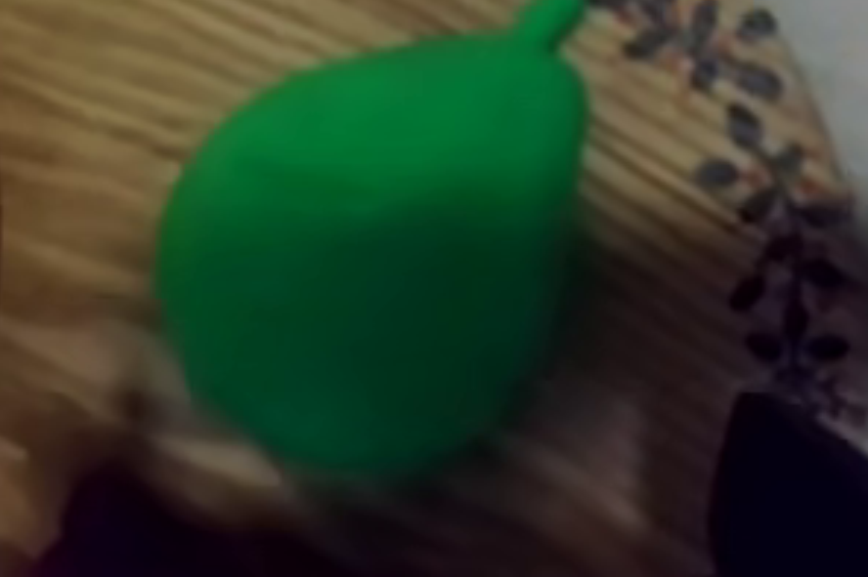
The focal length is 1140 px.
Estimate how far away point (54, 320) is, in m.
0.250
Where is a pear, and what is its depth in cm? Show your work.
Location: (368, 221)
Edges: (172, 339), (575, 197)
Span in the image = √((575 − 172)² + (339 − 197)²) = 427 px
Actual span ≈ 7.3 cm
Depth = focal length × actual span ÷ span in the image = 1140 × 7.3 ÷ 427 = 19.5 cm
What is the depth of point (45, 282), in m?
0.251
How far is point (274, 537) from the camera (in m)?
0.239
